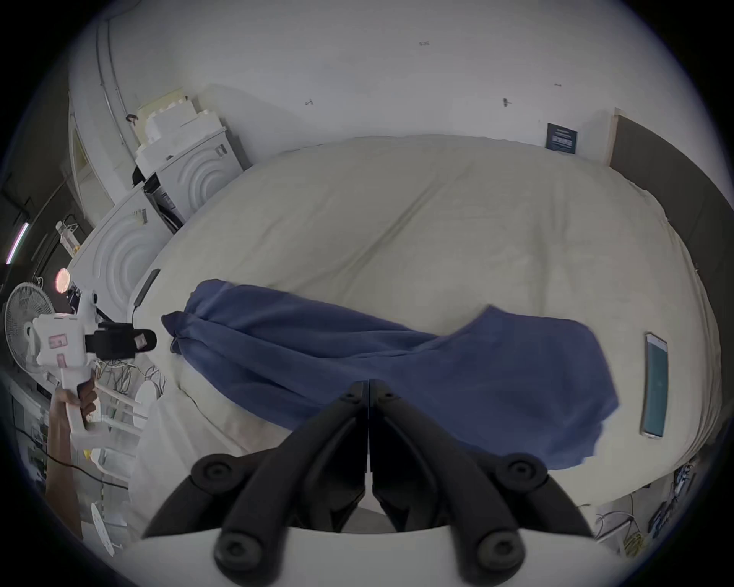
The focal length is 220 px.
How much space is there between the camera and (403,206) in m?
0.40

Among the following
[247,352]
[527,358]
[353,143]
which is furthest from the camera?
[353,143]

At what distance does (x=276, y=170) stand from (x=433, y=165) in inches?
26.30

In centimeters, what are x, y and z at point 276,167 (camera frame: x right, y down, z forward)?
(-41.4, -58.2, 83.5)

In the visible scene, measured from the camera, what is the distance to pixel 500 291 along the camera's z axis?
0.821ft

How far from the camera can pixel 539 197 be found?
34.7cm

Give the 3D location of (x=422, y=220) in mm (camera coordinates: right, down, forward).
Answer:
(97, -129, 360)

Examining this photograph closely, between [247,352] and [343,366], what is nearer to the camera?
[343,366]

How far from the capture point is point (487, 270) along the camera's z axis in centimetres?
27.3

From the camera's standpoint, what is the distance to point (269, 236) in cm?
44.0

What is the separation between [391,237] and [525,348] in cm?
25.5

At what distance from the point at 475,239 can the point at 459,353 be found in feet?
0.64

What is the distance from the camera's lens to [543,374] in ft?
0.56

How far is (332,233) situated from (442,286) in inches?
8.87

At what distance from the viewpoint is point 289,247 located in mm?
395

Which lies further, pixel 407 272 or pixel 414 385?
pixel 407 272

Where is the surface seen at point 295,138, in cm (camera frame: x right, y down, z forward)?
(-42.4, -92.7, 103.4)

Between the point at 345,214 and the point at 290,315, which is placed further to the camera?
the point at 345,214

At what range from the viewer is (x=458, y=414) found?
176 mm

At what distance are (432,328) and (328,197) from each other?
402 mm

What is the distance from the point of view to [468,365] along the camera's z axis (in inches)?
7.94

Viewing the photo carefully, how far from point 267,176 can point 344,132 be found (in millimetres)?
503

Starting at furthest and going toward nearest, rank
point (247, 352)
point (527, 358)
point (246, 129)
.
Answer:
1. point (246, 129)
2. point (247, 352)
3. point (527, 358)
